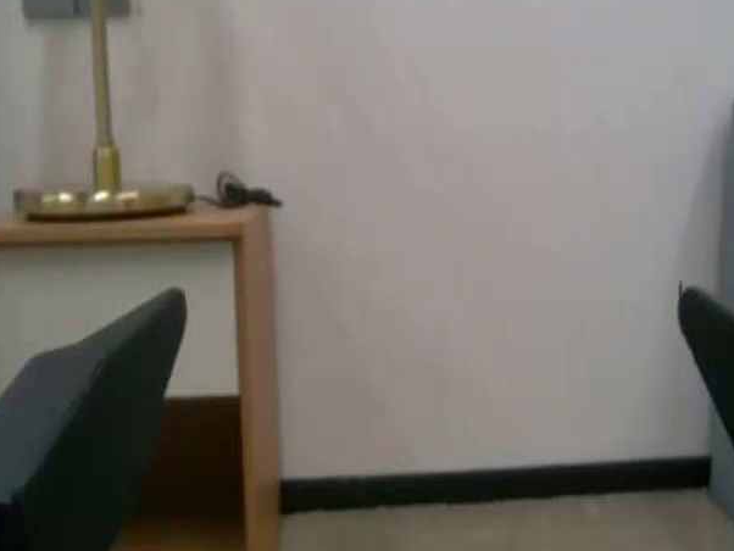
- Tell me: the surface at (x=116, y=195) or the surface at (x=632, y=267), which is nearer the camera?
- the surface at (x=116, y=195)
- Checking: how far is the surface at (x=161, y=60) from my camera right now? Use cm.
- 103.1 cm
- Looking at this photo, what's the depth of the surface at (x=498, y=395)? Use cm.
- 112.4 cm
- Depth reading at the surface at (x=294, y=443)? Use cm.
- 111.5 cm
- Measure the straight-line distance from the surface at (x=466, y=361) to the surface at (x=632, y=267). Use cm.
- 33.7 cm
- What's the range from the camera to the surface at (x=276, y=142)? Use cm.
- 105.4 cm
